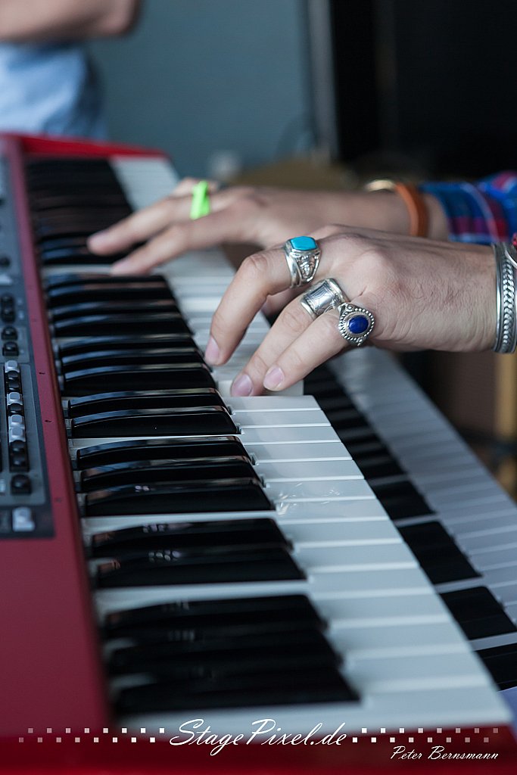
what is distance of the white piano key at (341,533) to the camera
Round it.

22 inches

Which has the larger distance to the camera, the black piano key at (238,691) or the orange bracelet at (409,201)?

the orange bracelet

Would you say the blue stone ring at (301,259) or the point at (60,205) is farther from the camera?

the point at (60,205)

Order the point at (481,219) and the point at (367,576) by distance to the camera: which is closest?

the point at (367,576)

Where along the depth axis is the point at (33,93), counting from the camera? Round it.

44 inches

